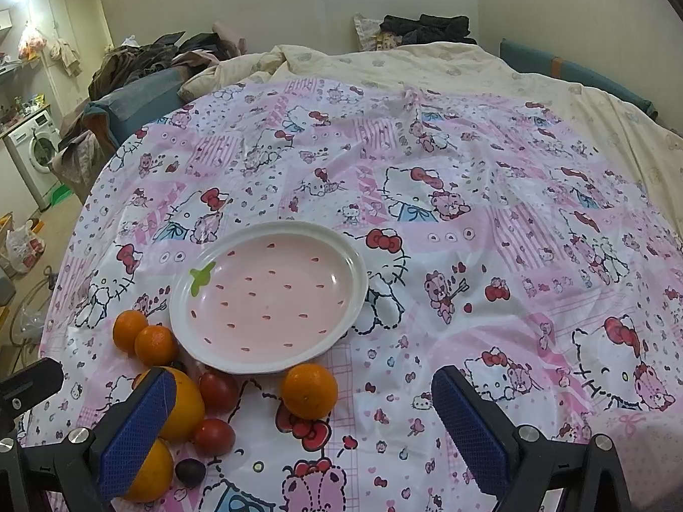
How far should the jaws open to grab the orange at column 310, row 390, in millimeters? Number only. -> 42
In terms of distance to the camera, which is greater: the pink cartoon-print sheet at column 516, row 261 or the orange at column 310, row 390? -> pink cartoon-print sheet
